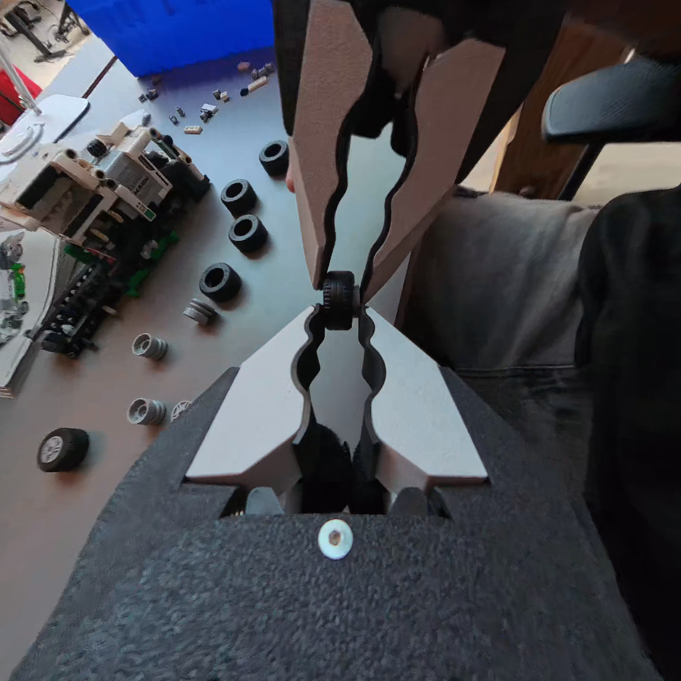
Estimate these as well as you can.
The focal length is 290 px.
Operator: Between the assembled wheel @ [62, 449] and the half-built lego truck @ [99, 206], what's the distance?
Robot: 18.1 cm.
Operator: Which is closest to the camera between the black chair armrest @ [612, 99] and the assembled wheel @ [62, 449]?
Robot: The assembled wheel.
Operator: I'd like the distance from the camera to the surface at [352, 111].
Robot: 11.0 cm.
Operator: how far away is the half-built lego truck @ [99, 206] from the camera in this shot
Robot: 22.0 cm.
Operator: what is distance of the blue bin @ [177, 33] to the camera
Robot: 37.3 cm.
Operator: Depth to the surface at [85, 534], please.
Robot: 19.0 cm.
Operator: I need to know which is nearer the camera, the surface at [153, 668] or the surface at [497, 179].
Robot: The surface at [153, 668].
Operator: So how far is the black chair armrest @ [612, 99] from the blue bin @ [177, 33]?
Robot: 50.4 cm.
